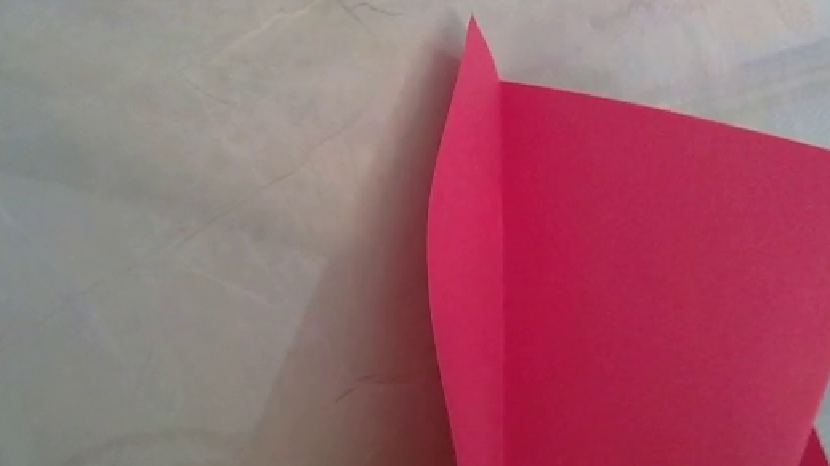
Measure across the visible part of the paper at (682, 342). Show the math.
Real size ≈ 7.3 cm
Edges: (428, 261), (824, 388)
Apparent size = √((824 − 428)² + (388 − 261)²) = 416 px
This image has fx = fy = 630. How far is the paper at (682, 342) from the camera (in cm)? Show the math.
Depth = focal length × real size / apparent size = 630 × 7.3 / 416 = 11.1 cm
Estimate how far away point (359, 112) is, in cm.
10.5
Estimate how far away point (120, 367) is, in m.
0.076
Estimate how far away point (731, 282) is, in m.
0.110
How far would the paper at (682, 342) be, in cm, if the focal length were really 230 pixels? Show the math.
Depth = focal length × real size / apparent size = 230 × 7.3 / 416 = 4.0 cm
